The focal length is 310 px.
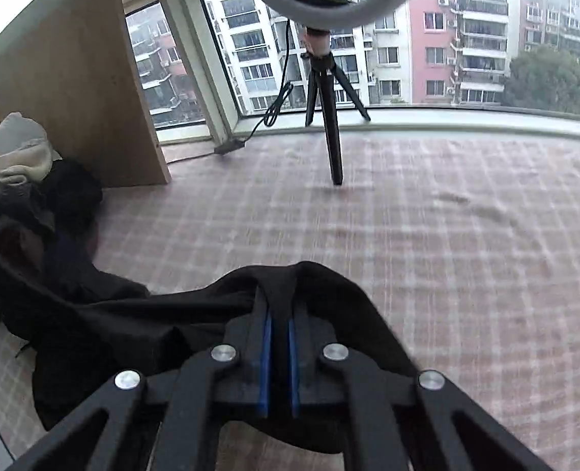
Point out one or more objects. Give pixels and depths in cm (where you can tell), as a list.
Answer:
- tripod (329,111): 38.9 cm
- black garment (137,323)

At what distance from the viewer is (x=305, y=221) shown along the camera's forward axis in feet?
1.328

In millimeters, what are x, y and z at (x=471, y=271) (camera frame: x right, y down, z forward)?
(201, 44, 306)

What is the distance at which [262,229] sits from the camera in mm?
411

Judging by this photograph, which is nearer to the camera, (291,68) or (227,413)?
(227,413)

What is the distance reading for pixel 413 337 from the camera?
0.914 ft

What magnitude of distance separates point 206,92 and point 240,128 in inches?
3.94

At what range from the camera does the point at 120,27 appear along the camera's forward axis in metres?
0.361

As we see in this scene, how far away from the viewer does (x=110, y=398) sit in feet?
0.195

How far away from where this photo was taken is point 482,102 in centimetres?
46.1

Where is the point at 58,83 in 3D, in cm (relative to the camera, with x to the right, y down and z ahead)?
(-47.3, -30.0, 45.3)

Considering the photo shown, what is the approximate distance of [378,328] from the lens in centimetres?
10.3

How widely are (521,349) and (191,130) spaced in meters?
0.653

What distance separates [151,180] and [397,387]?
1.826 feet

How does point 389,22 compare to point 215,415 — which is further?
point 389,22

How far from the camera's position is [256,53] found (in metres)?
0.481

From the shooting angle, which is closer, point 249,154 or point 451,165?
point 451,165

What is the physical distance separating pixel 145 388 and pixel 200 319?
0.163 ft
